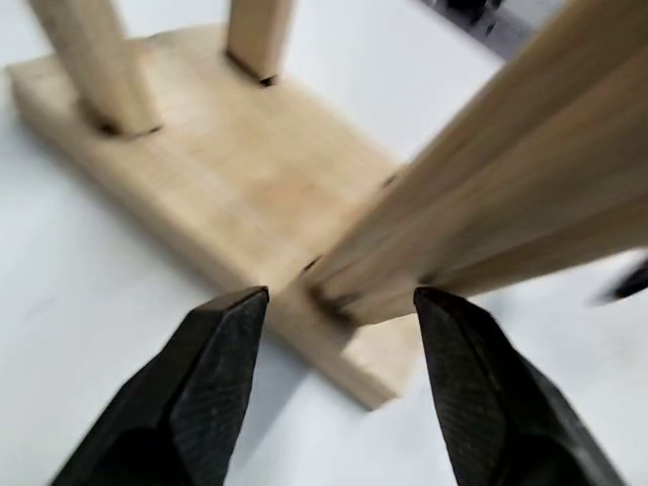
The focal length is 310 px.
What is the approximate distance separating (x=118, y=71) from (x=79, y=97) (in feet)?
0.125

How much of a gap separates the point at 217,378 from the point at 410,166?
63mm

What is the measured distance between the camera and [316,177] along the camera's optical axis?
0.185m

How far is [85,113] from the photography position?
145 mm

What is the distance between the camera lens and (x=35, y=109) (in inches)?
5.68

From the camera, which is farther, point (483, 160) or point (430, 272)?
point (430, 272)

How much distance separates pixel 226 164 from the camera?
16.2 cm

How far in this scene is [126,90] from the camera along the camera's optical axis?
13.4 cm

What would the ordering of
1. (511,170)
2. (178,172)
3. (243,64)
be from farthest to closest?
(243,64) > (178,172) > (511,170)

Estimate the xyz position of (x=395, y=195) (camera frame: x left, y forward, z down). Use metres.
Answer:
(-0.015, 0.075, -0.017)

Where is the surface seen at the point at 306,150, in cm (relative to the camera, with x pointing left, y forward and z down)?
(1.7, 19.5, -7.4)

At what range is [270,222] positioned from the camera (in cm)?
15.4

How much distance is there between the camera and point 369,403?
0.465 feet

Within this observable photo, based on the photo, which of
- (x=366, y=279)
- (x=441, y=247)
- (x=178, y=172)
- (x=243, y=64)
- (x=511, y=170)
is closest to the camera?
(x=511, y=170)

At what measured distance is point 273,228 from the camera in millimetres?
153

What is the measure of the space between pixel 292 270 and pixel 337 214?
1.99 inches

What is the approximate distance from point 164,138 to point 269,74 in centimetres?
9.5

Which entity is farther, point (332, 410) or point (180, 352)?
point (332, 410)

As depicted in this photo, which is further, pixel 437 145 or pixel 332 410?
pixel 332 410

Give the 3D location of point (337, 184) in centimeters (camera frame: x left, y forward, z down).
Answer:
(-0.3, 18.9, -5.1)

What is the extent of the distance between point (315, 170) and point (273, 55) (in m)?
0.084

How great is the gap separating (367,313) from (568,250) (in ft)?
0.256

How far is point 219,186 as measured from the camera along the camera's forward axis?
0.502 ft
